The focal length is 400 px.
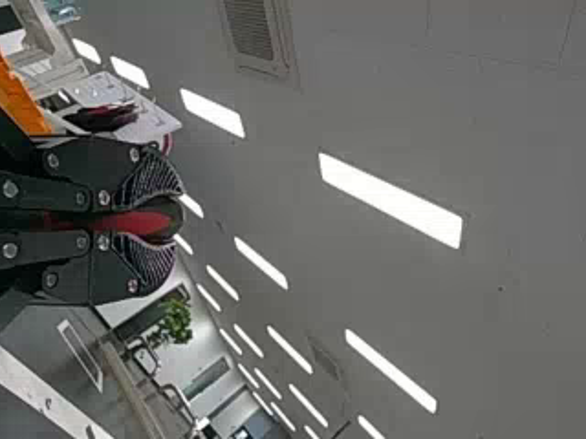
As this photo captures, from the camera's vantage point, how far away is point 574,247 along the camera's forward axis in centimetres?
184.6

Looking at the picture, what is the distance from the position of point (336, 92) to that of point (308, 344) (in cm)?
470.1

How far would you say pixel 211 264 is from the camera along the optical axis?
28.561 ft

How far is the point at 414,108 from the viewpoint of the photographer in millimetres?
2158

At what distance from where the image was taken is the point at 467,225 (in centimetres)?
231.4

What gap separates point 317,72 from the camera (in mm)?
2650

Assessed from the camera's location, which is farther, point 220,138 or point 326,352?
point 326,352

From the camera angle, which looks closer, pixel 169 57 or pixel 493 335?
pixel 493 335

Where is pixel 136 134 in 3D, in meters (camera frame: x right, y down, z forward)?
(-0.522, -0.285, 1.343)

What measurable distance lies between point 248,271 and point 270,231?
1985 millimetres

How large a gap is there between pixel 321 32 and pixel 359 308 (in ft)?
9.113

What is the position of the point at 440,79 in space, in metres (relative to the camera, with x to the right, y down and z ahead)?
(0.727, -0.691, 1.925)

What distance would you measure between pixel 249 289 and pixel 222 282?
1413 mm

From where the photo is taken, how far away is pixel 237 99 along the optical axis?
150.11 inches

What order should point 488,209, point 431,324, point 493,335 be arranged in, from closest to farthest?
point 488,209, point 493,335, point 431,324

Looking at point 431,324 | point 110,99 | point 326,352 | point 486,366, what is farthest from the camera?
point 326,352

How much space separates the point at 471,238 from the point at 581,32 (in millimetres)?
1260

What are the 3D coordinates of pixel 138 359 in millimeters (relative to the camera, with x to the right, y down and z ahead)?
(-3236, 2943, 8433)

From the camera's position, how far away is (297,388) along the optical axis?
8.658 meters

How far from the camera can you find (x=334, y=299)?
4.563m

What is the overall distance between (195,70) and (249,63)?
1.199 metres

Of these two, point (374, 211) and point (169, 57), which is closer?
point (374, 211)

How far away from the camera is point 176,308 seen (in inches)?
336.77
